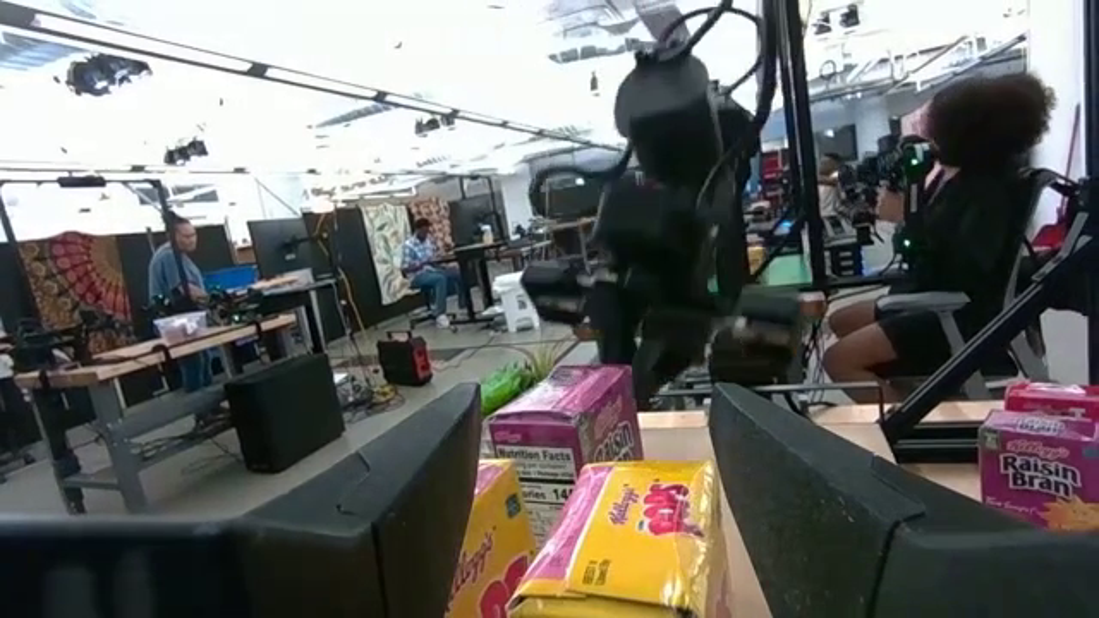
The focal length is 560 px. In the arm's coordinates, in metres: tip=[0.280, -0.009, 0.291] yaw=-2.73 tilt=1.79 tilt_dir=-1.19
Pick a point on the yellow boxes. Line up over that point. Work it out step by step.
Yellow boxes: pixel (600, 550)
Where the gripper would land: (632, 598)
Offset right in the picture: about -0.005 m
Offset up in the picture: about 0.016 m
Picture right, in the arm's axes = (cos(yaw), sin(yaw)) = (cos(-2.73), sin(-2.73)) = (-0.916, -0.400)
Picture up, in the arm's axes = (-sin(yaw), cos(yaw)) = (0.400, -0.916)
Move = offset right * picture right + offset up * picture up = -0.005 * (-0.916, -0.400) + 0.016 * (0.400, -0.916) = (0.011, -0.013) m
Goal = tip + move = (0.280, -0.009) + (0.011, -0.013) = (0.291, -0.022) m
Length of the move = sqrt(0.011^2 + (-0.013)^2) = 0.017 m
Lined up to begin with (within 0.02 m)? 0.017 < 0.02, so yes
